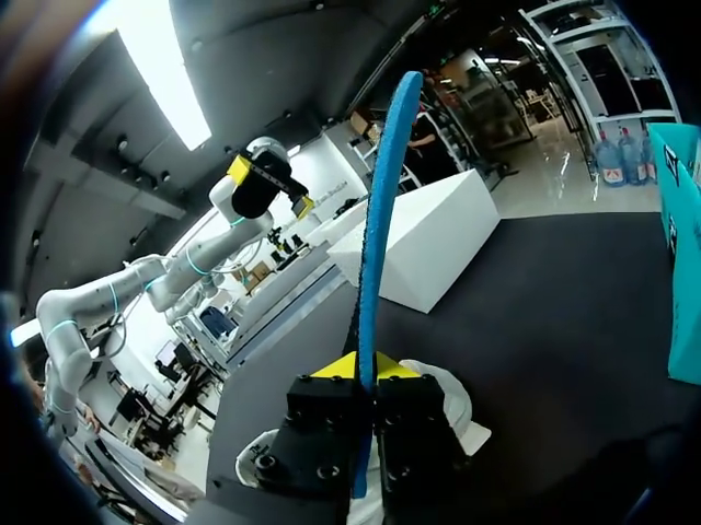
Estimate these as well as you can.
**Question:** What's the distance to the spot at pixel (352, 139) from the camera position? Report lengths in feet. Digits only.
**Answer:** 15.2

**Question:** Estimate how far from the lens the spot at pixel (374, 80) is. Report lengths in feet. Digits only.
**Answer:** 10.3

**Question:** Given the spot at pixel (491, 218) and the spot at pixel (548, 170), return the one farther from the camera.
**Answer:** spot at pixel (548, 170)

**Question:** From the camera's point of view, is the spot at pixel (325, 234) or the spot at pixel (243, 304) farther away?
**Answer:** spot at pixel (243, 304)

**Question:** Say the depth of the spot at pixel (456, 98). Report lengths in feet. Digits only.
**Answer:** 8.1

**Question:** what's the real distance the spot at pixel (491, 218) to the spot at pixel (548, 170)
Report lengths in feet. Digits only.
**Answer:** 9.4

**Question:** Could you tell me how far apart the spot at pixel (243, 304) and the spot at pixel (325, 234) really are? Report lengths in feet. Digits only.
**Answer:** 10.8

